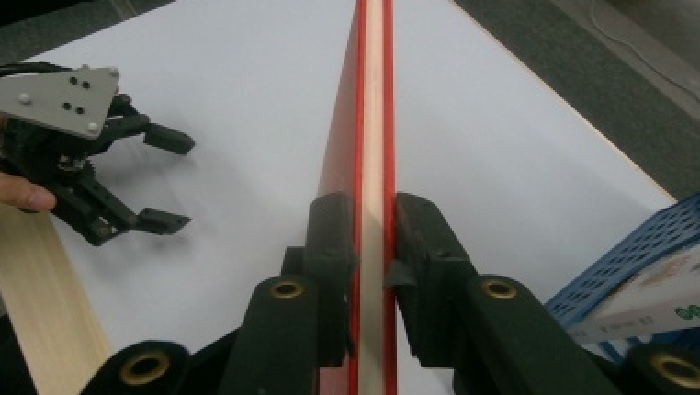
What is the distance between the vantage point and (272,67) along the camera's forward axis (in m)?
0.434

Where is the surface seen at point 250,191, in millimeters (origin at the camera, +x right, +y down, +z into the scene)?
(-93, -5, 372)

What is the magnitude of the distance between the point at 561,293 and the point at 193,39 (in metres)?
0.453

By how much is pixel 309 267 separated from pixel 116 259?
327 mm

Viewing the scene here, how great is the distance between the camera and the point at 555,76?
1.393 m

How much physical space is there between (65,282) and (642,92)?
1.685 metres

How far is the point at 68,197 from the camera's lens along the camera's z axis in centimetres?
26.8

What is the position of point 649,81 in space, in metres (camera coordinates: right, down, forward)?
(1.032, -0.400, 1.412)

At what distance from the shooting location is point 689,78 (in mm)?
1427

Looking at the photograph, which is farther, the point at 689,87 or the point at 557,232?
the point at 689,87

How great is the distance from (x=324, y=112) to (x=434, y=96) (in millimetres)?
123

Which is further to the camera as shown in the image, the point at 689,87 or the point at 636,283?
the point at 689,87

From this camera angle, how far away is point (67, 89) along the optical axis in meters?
0.238

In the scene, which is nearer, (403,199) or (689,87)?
(403,199)

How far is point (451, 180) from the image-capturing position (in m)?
0.396

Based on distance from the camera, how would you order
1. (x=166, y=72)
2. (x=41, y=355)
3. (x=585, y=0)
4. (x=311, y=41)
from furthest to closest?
1. (x=585, y=0)
2. (x=311, y=41)
3. (x=166, y=72)
4. (x=41, y=355)

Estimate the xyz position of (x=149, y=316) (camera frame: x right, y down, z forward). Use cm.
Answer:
(-16.5, 9.8, 32.0)

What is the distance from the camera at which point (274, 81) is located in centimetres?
42.6

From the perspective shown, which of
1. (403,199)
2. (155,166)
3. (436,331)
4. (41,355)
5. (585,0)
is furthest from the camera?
(585,0)

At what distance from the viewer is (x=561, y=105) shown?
447 millimetres

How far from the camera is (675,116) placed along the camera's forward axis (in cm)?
136.3

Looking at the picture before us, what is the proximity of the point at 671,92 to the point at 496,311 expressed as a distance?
1752mm

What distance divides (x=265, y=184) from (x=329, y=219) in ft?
0.964
